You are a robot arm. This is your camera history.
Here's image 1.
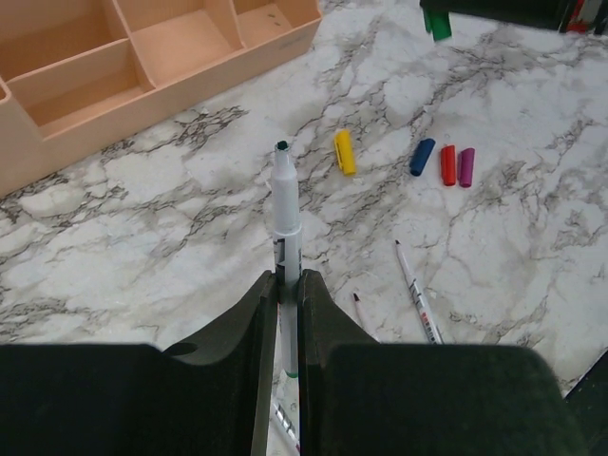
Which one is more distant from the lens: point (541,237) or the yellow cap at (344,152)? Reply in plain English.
Point (541,237) is the more distant one.
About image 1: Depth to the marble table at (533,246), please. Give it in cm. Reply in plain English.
Maybe 38.3 cm.
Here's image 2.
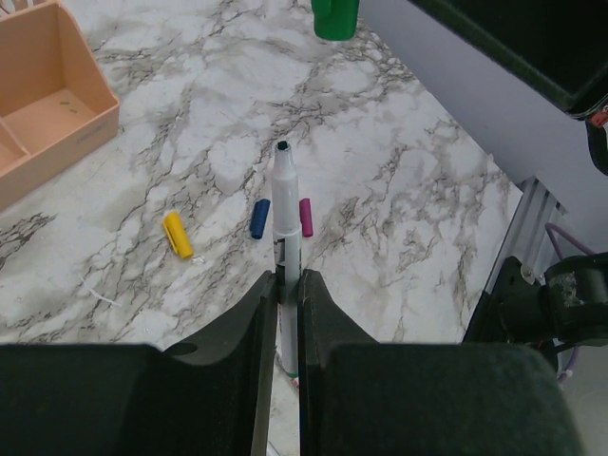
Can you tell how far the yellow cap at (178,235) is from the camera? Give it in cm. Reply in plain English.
Its depth is about 32.0 cm.
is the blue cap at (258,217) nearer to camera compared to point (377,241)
Yes
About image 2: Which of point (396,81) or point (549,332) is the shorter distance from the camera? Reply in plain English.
Point (549,332) is nearer.
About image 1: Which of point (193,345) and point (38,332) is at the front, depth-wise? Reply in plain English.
Point (193,345) is nearer the lens.
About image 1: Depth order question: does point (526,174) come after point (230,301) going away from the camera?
Yes
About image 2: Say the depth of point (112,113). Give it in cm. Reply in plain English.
About 30.6 cm.
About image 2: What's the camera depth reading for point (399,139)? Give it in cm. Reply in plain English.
Somewhere near 53.1 cm.
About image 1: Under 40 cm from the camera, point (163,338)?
Yes
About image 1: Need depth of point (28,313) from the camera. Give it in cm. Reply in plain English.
The depth is 24.4 cm.
